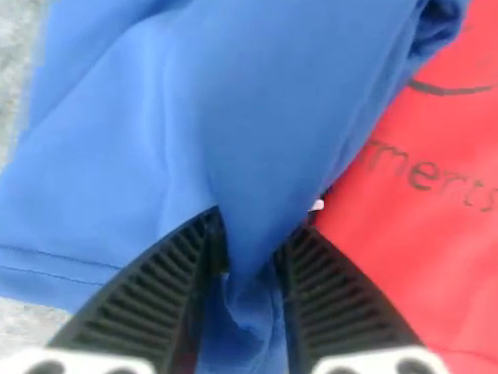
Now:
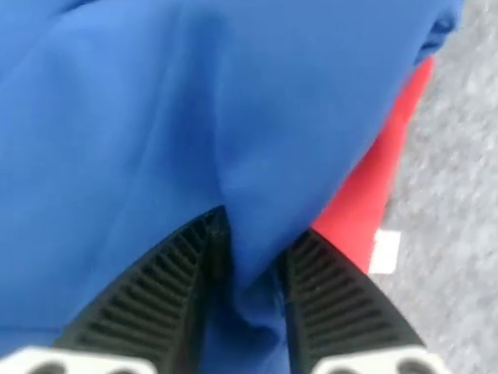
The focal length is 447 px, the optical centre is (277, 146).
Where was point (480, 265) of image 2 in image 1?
out of view
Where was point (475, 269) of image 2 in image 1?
out of view
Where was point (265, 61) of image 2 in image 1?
out of view
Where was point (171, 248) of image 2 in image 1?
on the gripper
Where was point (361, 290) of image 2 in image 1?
on the gripper
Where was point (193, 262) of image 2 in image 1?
on the gripper
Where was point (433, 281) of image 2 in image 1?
out of view
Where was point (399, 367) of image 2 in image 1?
on the gripper
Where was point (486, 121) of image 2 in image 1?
out of view
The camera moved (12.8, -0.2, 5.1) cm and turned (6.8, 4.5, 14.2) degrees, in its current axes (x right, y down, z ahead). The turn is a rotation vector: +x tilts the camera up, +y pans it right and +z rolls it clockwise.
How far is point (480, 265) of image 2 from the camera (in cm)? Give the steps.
In image 1: out of view, so can't triangulate
Depth ≈ 18.2 cm
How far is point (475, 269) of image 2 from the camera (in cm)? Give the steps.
In image 1: out of view, so can't triangulate
Depth ≈ 18.2 cm
